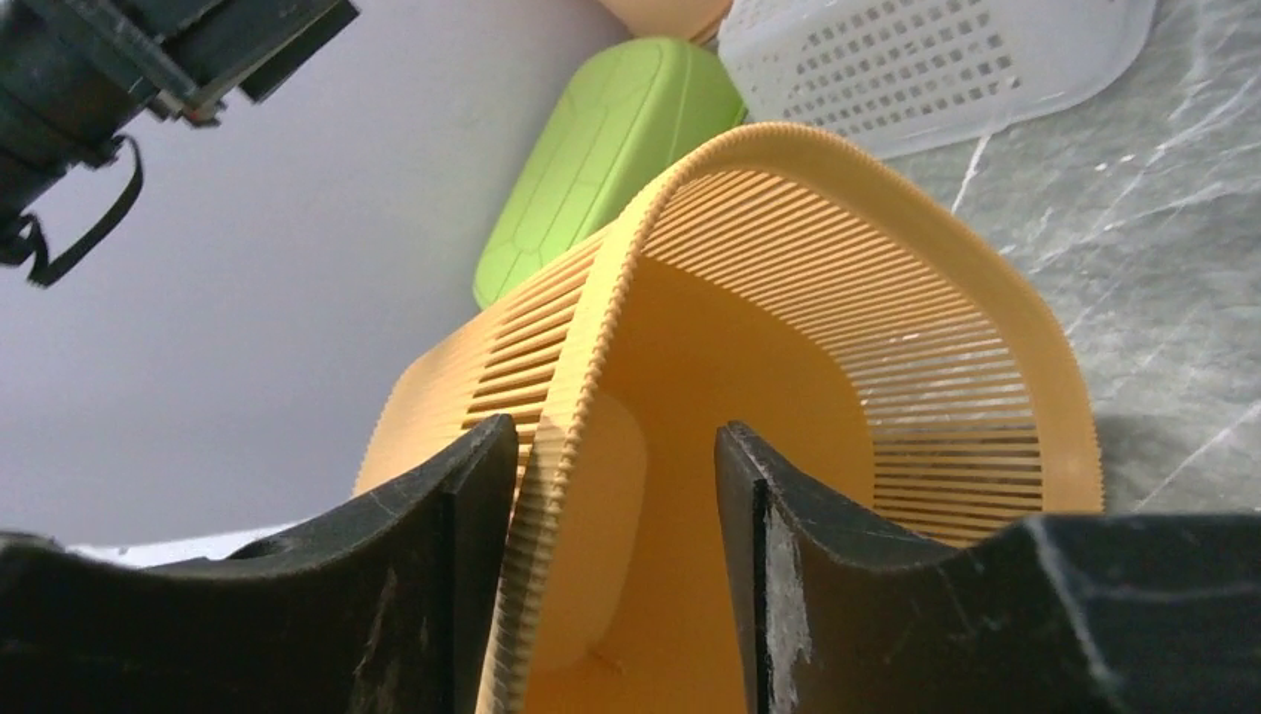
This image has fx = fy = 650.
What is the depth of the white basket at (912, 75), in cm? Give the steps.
True size ≈ 22.5 cm
Edge pixels: (732, 78), (1116, 78)
Size in pixels = 1116 - 732 = 384 px
Distance from the camera = focal length * true size / size in pixels = 650 * 22.5 / 384 = 38.1 cm
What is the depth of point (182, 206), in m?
0.61
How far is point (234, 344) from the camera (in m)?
0.66
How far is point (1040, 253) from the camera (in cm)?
32.5
